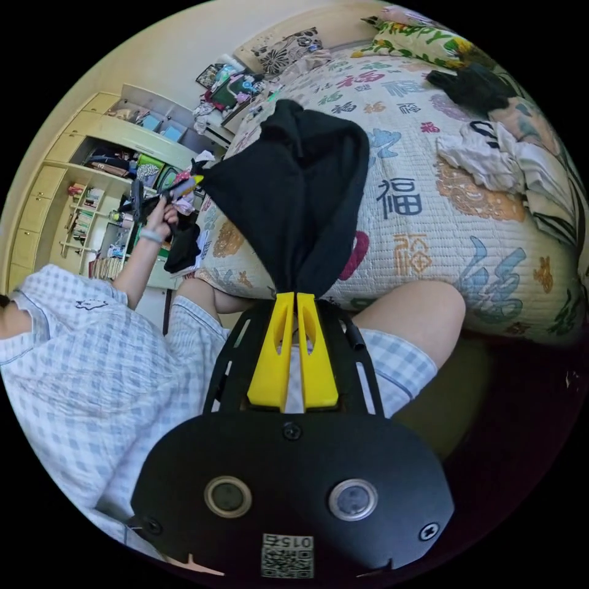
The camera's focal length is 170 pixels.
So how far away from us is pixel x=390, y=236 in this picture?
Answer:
About 0.24 m.
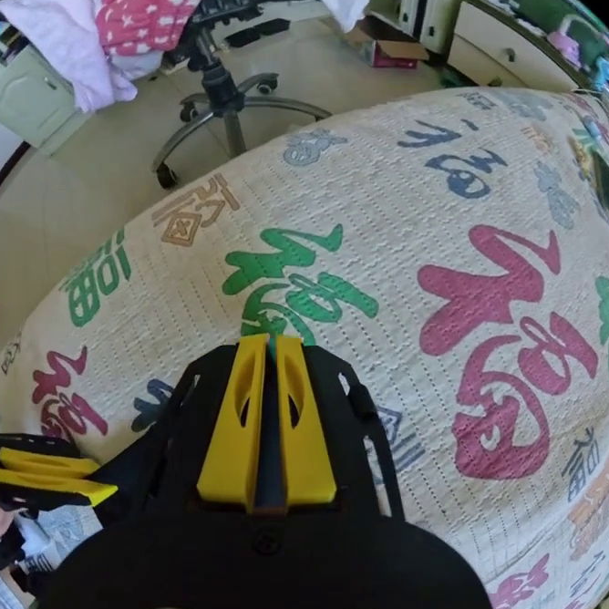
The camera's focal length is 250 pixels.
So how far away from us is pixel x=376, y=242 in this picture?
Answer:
About 0.19 m.
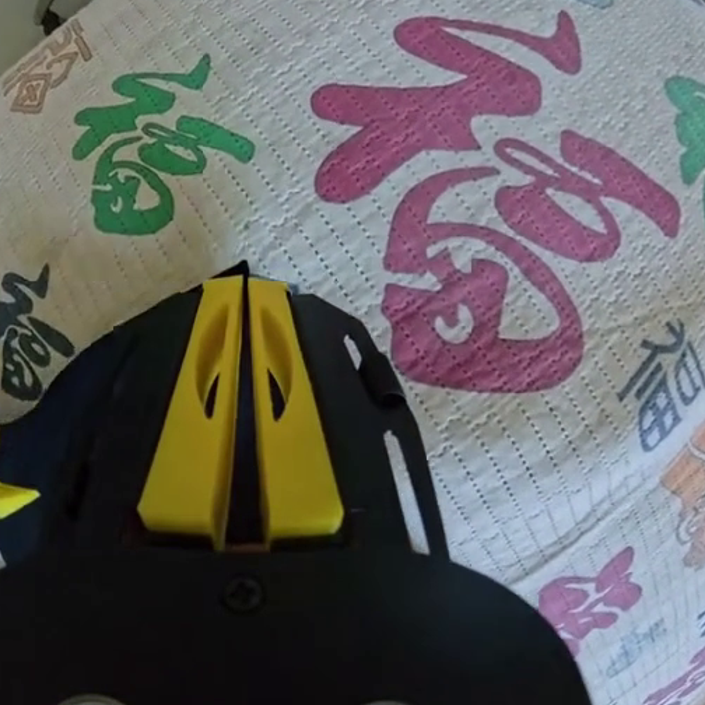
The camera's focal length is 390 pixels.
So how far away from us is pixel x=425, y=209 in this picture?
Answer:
About 0.19 m.
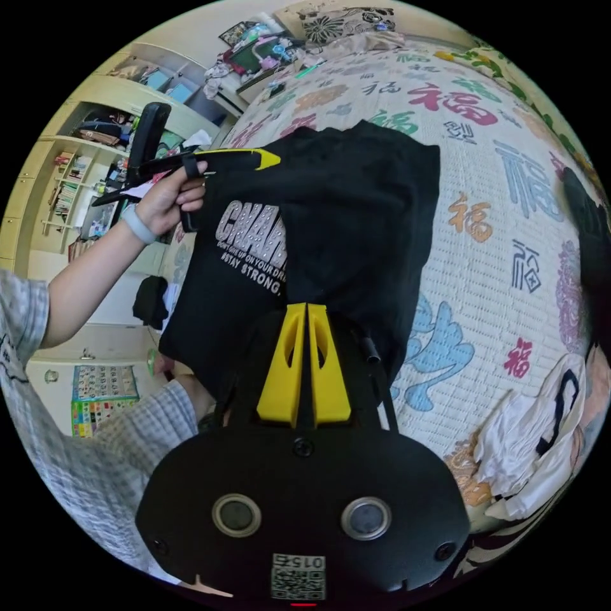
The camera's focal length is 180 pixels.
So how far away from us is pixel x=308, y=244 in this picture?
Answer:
About 0.25 m.
